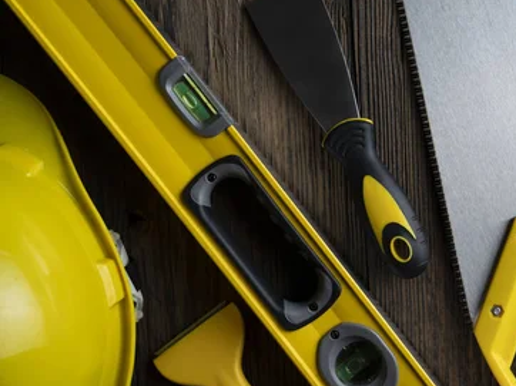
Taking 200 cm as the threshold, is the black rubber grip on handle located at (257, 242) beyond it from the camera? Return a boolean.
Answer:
False
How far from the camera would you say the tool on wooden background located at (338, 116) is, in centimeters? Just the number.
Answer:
86.0
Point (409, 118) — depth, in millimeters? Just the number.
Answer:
875
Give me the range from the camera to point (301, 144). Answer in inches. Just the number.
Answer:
34.4
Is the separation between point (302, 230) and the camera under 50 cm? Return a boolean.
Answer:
False
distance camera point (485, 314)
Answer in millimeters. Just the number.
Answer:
850
